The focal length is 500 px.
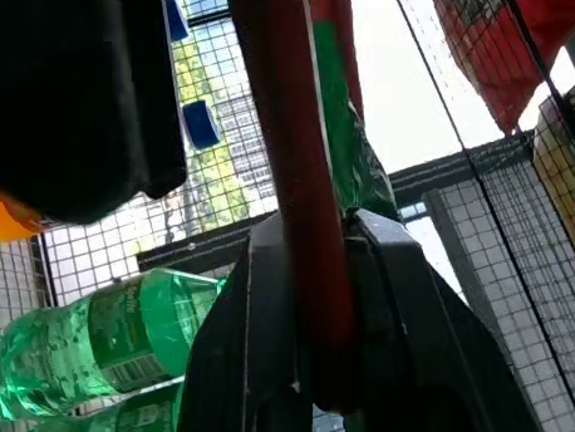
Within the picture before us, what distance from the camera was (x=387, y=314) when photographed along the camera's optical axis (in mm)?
67

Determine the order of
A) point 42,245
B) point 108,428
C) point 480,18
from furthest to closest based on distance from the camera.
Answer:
point 42,245 > point 480,18 > point 108,428

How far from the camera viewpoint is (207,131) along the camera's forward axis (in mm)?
297

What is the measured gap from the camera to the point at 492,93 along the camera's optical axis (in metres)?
0.348

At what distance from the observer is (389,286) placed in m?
0.069

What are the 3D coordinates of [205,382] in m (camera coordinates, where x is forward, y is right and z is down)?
(0.059, -0.010, 0.019)

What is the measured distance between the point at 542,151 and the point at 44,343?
31.0 centimetres

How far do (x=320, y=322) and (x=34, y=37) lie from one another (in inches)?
1.79

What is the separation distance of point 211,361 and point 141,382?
0.744 feet

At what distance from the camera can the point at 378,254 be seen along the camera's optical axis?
0.075m

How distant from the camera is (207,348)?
0.062 metres

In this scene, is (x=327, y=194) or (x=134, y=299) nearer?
(x=327, y=194)

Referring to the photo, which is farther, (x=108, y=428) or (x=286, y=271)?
(x=108, y=428)

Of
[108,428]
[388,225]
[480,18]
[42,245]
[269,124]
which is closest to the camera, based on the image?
[269,124]

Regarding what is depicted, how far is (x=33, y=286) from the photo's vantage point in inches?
13.85

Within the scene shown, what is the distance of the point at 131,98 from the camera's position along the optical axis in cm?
4.1

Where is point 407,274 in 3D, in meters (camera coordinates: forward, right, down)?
(0.071, 0.017, 0.008)

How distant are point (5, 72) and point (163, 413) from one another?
0.247m

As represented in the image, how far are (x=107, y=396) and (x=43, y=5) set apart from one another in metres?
0.274

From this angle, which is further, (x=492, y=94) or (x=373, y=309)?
(x=492, y=94)

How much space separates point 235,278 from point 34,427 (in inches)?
10.71

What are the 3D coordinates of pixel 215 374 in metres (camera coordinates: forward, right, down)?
(0.059, -0.008, 0.019)

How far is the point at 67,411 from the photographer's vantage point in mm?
277
